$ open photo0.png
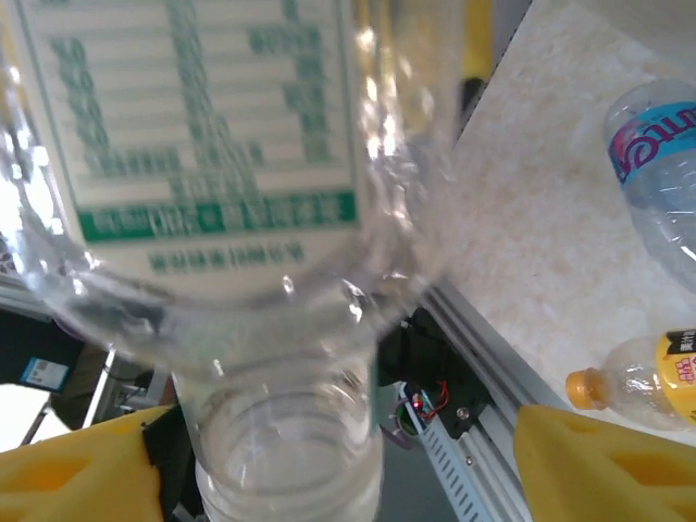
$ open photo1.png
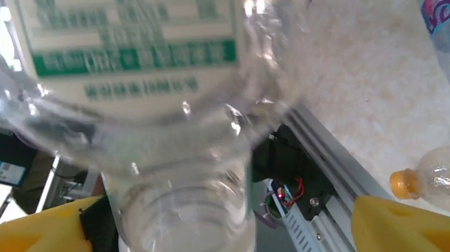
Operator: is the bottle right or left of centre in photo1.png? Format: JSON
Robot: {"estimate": "right"}
